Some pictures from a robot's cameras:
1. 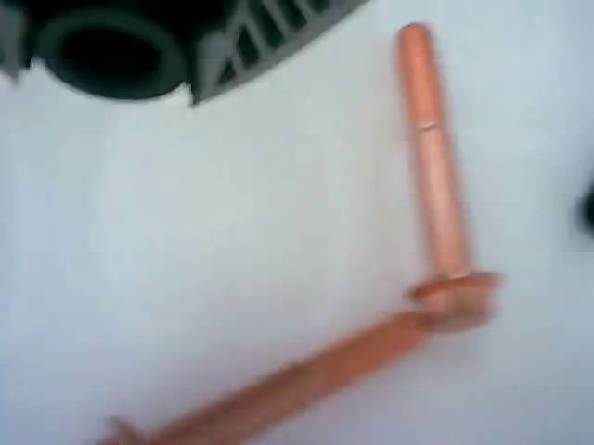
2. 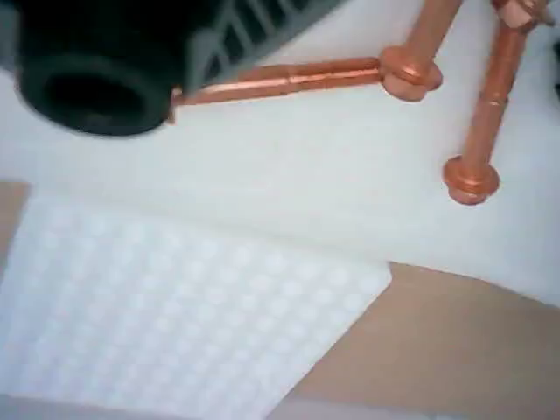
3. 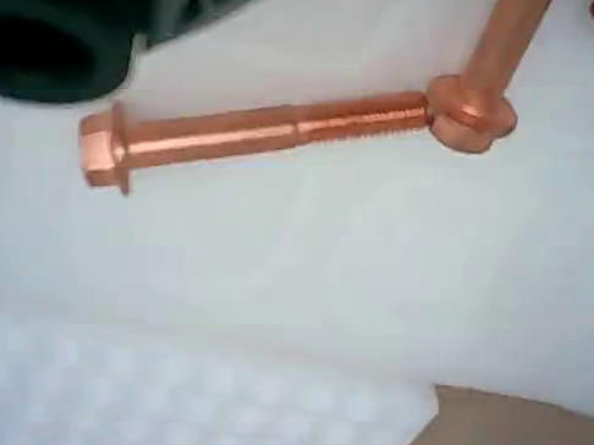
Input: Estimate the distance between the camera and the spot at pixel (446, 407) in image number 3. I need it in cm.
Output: about 19.5 cm
